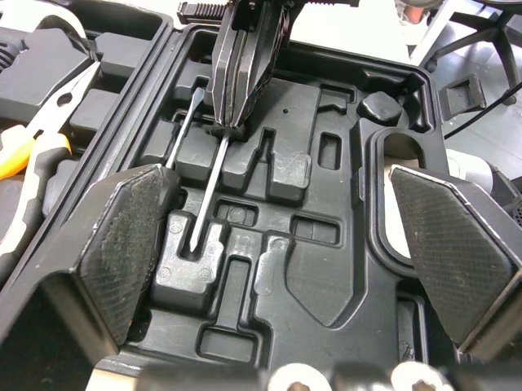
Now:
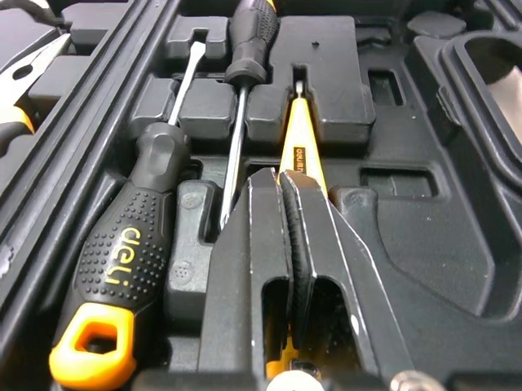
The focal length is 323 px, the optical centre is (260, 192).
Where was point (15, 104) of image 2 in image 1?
[59, 131]
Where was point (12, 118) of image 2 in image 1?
[58, 144]
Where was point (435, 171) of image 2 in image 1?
[341, 225]
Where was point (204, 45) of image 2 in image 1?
[203, 92]
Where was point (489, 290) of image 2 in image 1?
[342, 310]
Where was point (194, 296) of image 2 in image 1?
[169, 289]
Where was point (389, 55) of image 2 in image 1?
[341, 124]
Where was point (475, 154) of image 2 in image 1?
[364, 223]
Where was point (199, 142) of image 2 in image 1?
[187, 179]
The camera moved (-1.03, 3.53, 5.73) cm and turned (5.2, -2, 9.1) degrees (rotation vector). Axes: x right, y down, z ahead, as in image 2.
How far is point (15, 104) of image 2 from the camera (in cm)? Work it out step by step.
In image 1: (59, 131)
Lens distortion: small
With the camera's turn undone = (59, 131) rotated by (-5.2, 2, -9.1) degrees = (71, 192)
Disparity in y = 192 - 104 = 88 px
Pixels from centre = 192 - 192 = 0 px
Depth = (focal length · move down - pixels from centre · move ahead) / disparity = (323 · 3.53 - 0 · 5.73) / 88 = (1140.19 - 0) / 88 = 1140.19 / 88 = 13.0 cm
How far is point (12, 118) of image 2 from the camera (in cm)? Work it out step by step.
In image 1: (58, 144)
Lens distortion: small
With the camera's turn undone = (58, 144) rotated by (-5.2, 2, -9.1) degrees = (72, 205)
Disparity in y = 205 - 118 = 87 px
Pixels from centre = 205 - 192 = 13 px
Depth = (focal length · move down - pixels from centre · move ahead) / disparity = (323 · 3.53 - 13 · 5.73) / 87 = (1140.19 - 74.49) / 87 = 1065.7 / 87 = 12.2 cm
